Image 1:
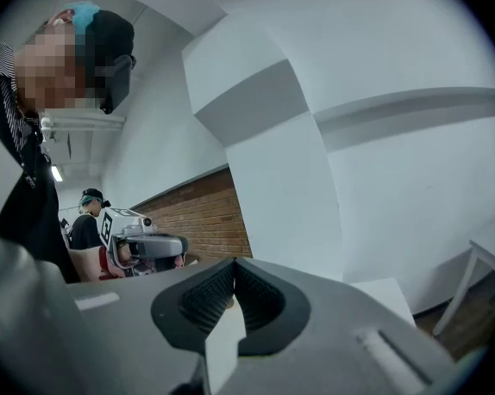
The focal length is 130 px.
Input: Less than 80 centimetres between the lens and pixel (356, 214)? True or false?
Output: true
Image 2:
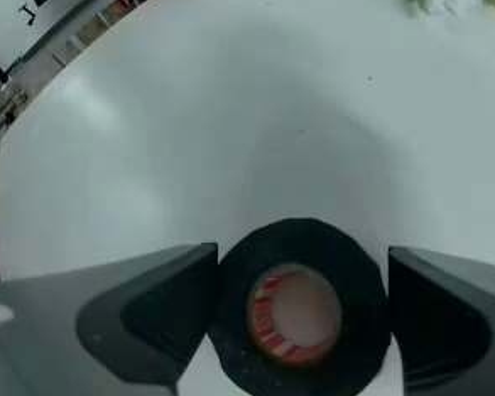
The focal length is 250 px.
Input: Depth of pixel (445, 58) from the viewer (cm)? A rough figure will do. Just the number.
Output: 13
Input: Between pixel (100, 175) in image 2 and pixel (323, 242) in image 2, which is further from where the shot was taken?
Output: pixel (100, 175) in image 2
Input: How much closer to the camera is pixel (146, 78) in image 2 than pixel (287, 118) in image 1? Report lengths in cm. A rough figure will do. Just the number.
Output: 19
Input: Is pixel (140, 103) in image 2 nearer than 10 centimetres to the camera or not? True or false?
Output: false
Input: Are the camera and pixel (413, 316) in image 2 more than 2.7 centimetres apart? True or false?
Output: true
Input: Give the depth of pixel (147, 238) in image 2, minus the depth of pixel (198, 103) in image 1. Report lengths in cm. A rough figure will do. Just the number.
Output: -25
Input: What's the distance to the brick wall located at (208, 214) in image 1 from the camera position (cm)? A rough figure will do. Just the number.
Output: 96
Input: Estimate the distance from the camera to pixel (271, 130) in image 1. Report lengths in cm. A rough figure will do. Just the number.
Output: 49
